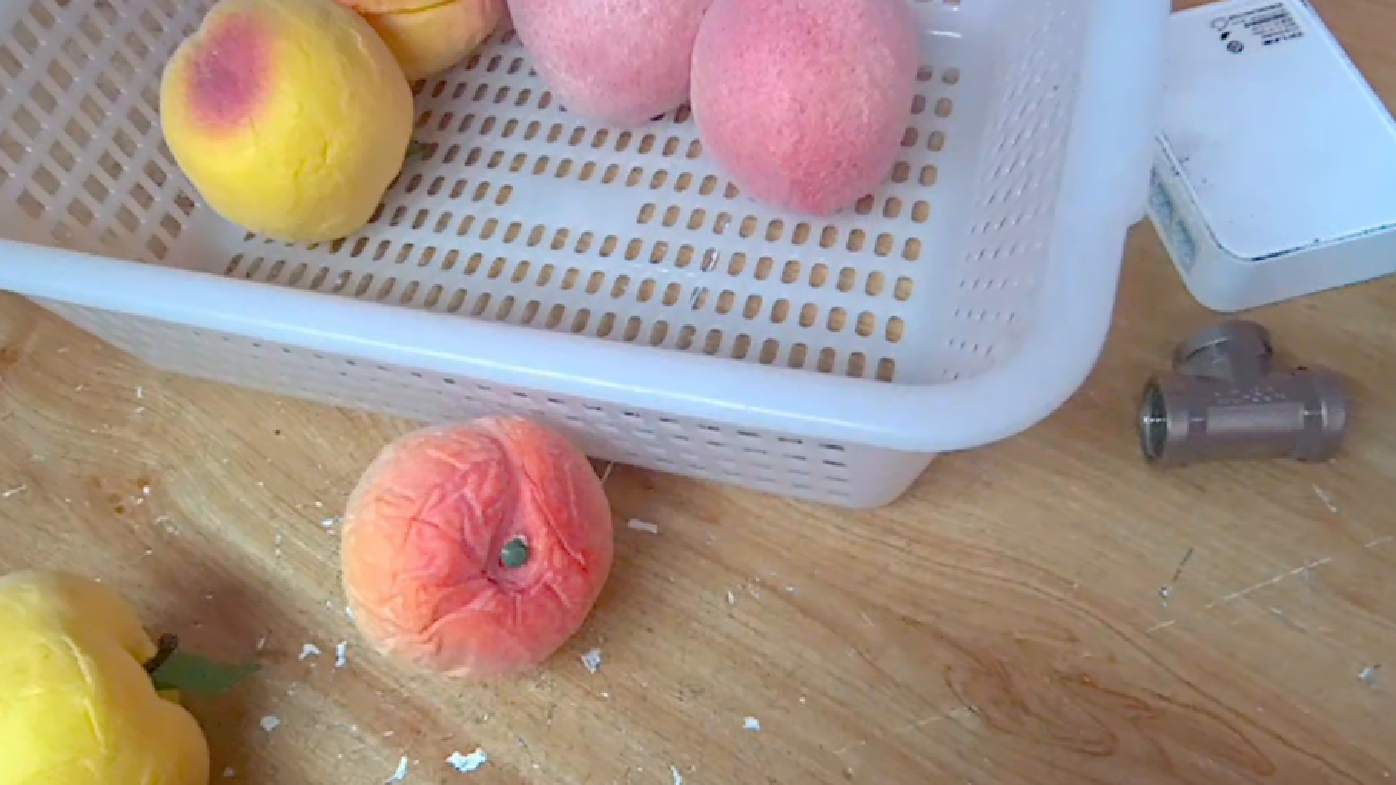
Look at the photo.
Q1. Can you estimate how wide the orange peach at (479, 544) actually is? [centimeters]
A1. 6.9 centimeters.

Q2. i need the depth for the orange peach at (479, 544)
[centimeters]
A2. 25.7 centimeters.

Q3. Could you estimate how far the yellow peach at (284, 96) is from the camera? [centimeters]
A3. 33.2 centimeters.

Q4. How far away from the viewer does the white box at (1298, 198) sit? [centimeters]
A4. 31.6 centimeters.

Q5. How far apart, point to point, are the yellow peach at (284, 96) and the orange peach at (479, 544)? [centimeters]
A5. 17.0 centimeters.

